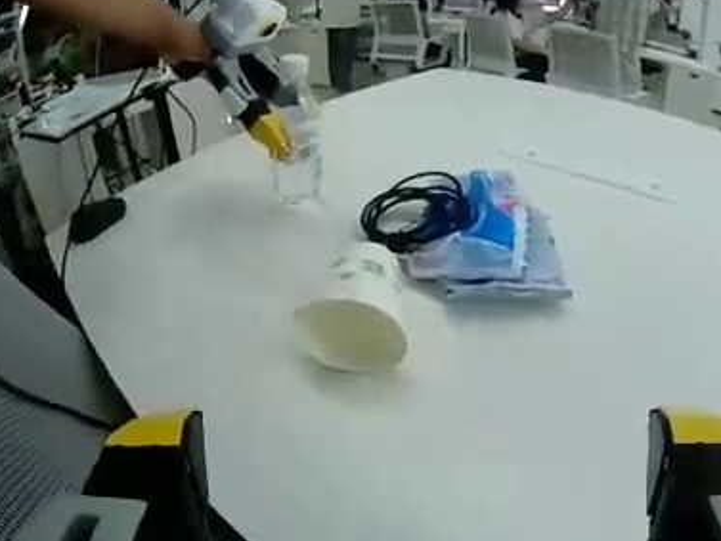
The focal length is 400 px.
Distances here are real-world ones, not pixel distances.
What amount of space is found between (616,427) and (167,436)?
10.04 inches

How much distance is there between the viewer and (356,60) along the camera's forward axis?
3.456 meters

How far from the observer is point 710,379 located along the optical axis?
0.711 feet

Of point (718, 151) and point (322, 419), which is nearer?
point (322, 419)

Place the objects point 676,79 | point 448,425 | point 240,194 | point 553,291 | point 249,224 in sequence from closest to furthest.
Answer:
point 448,425
point 553,291
point 249,224
point 240,194
point 676,79

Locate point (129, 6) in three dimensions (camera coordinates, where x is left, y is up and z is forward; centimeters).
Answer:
(25.9, 26.4, 30.6)

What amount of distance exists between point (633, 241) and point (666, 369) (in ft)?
0.605

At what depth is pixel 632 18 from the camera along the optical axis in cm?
172.8

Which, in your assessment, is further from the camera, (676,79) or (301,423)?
(676,79)

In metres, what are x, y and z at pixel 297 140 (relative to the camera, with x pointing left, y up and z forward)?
(0.070, 0.137, 0.415)

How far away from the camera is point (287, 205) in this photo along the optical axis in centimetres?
48.7

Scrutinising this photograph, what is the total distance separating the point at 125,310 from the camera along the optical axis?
0.354 metres

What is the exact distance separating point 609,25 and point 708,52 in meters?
3.180

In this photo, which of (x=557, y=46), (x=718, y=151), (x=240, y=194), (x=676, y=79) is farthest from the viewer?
(x=676, y=79)

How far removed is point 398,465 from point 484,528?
64mm

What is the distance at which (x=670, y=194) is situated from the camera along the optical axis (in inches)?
17.58

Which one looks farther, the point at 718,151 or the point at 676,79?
the point at 676,79

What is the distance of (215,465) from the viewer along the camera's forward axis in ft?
0.748

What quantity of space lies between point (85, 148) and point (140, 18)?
5.209 ft

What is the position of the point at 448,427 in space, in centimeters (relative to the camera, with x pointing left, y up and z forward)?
(-5.3, -10.0, 23.9)

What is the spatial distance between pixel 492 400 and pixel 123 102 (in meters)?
0.730

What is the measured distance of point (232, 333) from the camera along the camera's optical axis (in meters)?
0.323

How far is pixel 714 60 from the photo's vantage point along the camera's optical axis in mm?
3044
